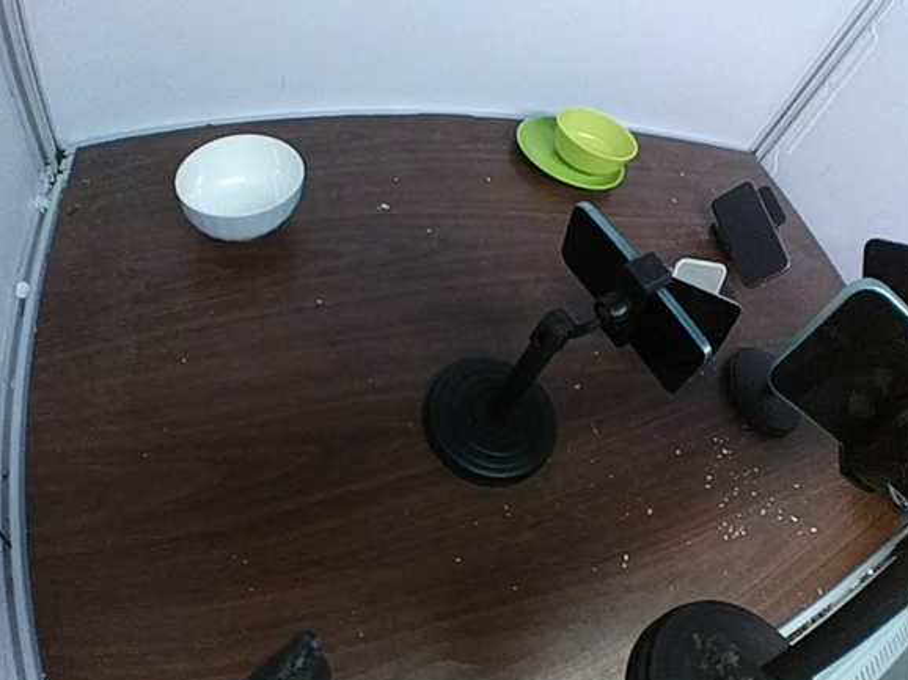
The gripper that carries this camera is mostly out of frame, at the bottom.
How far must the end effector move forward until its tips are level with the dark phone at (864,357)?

~0.115 m

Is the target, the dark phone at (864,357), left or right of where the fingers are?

right

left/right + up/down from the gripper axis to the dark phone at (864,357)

right 0.149 m, then up 0.023 m

